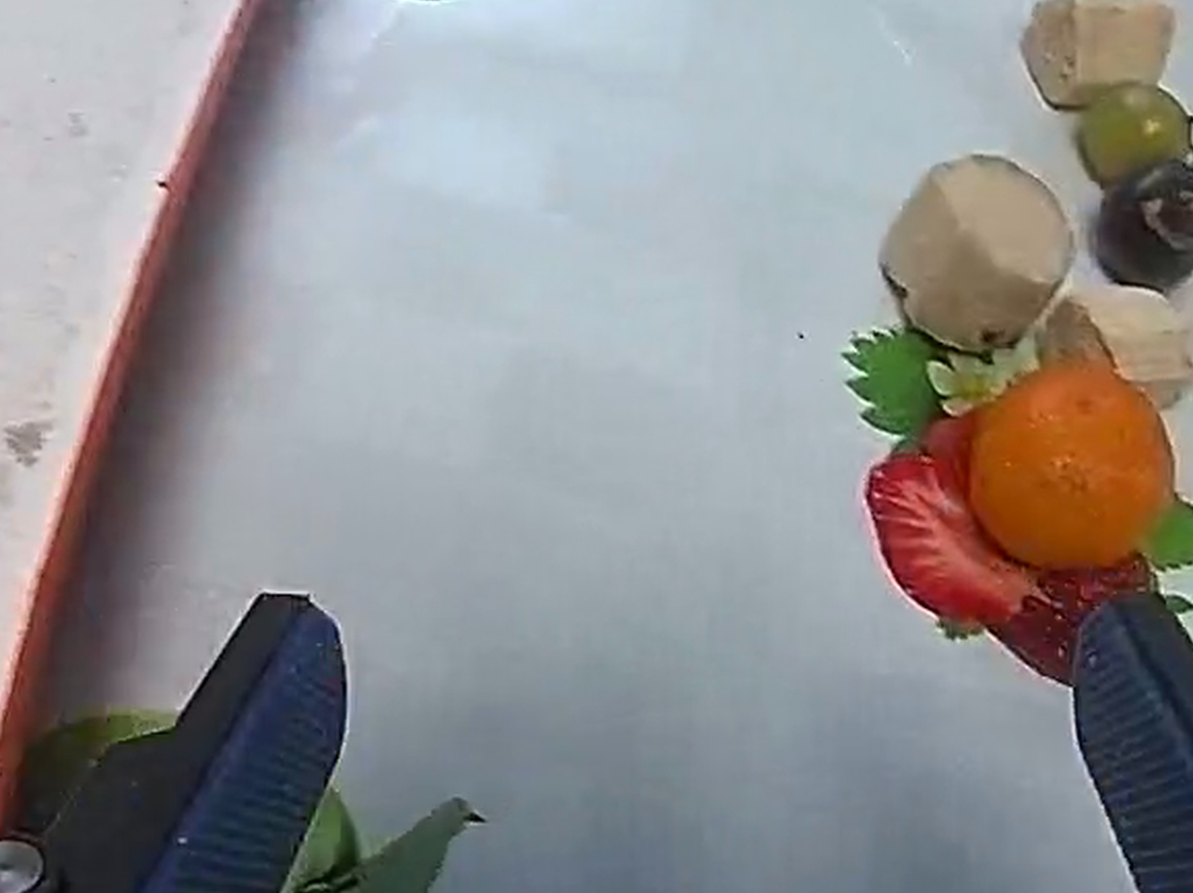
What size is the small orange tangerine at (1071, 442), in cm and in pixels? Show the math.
Real size ≈ 3.5 cm
Endpoints: (1071, 361), (1071, 568)
Size in pixels = 568 − 361 = 207 px
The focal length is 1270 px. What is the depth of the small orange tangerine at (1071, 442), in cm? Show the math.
Depth = focal length × real size ÷ size in pixels = 1270 × 3.5 ÷ 207 = 21.5 cm
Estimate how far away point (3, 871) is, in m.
0.070
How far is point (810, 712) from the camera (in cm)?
18.9
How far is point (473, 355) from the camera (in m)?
0.214
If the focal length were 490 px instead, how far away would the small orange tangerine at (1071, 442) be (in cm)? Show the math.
Depth = focal length × real size ÷ size in pixels = 490 × 3.5 ÷ 207 = 8.3 cm
